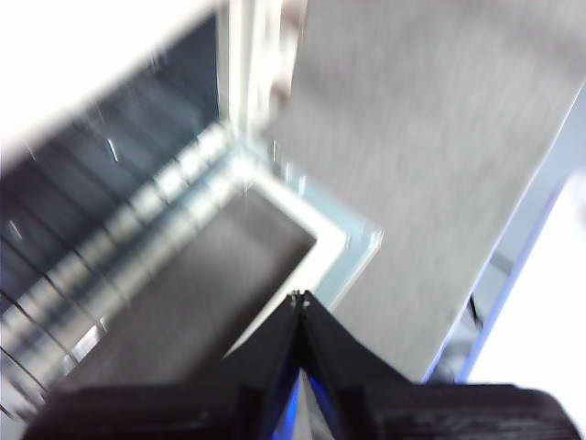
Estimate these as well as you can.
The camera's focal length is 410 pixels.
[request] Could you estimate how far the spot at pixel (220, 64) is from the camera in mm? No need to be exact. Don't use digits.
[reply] Two hundred eighty-eight millimetres.
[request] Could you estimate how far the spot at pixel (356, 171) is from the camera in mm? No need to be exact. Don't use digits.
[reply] Four hundred forty-two millimetres.
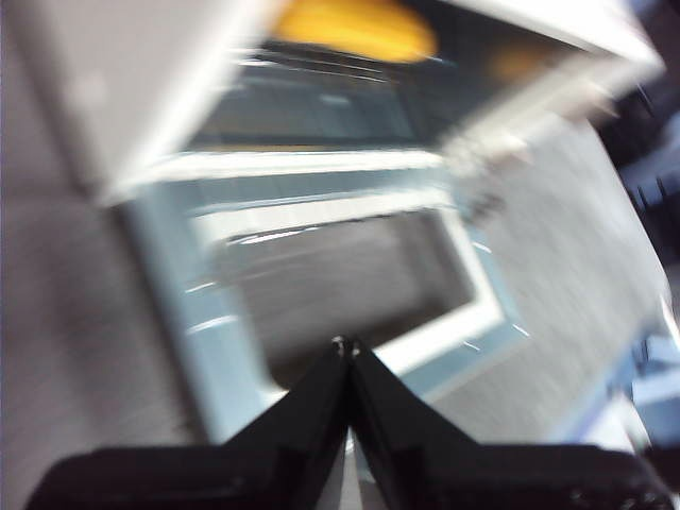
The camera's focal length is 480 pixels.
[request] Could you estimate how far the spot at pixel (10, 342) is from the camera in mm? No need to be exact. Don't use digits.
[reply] Two hundred twenty-two millimetres.
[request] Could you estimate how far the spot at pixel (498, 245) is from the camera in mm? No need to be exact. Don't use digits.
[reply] Five hundred twenty-six millimetres.
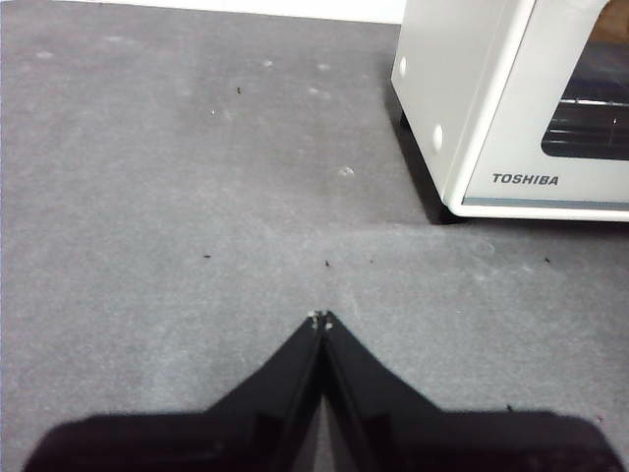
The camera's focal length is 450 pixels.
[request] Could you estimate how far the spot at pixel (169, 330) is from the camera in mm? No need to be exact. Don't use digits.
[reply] Two hundred twenty-seven millimetres.
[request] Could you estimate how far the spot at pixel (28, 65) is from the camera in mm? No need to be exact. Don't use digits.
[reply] Four hundred fifty-two millimetres.
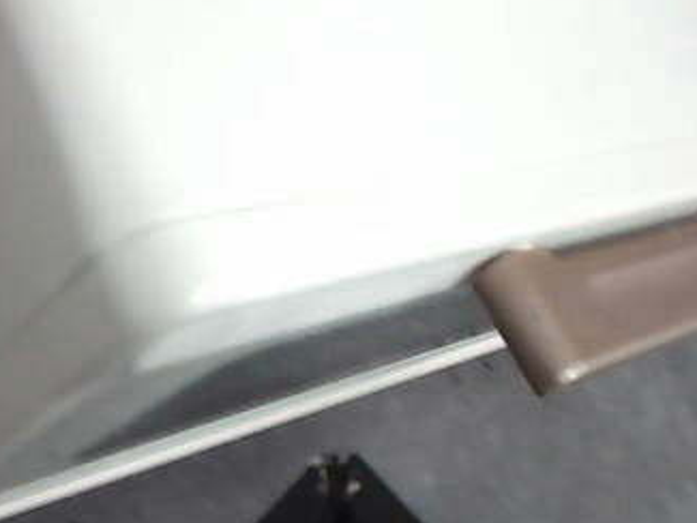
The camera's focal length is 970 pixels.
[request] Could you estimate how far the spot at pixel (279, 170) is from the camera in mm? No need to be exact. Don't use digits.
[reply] One hundred forty-one millimetres.
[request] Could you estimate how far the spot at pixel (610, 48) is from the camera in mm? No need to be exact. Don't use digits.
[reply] Two hundred thirteen millimetres.
